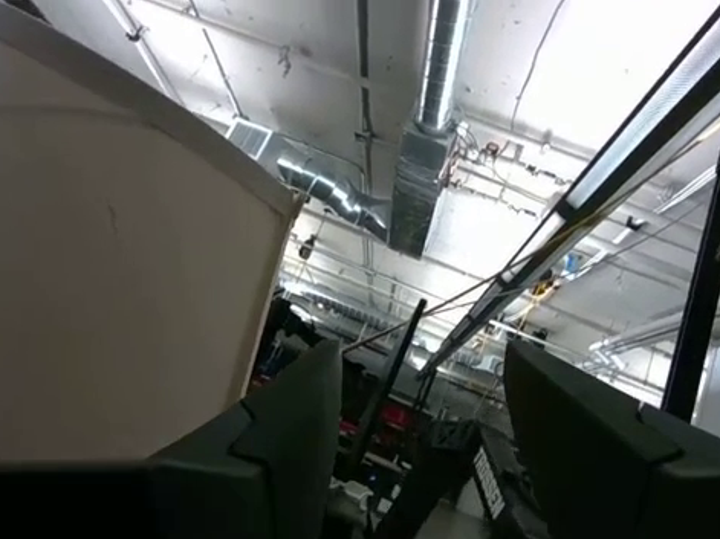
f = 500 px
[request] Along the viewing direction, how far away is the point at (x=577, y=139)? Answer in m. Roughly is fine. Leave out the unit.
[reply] 2.4
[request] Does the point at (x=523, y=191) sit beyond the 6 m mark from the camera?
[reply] no
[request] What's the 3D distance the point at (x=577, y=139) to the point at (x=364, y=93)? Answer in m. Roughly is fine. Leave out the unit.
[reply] 1.2
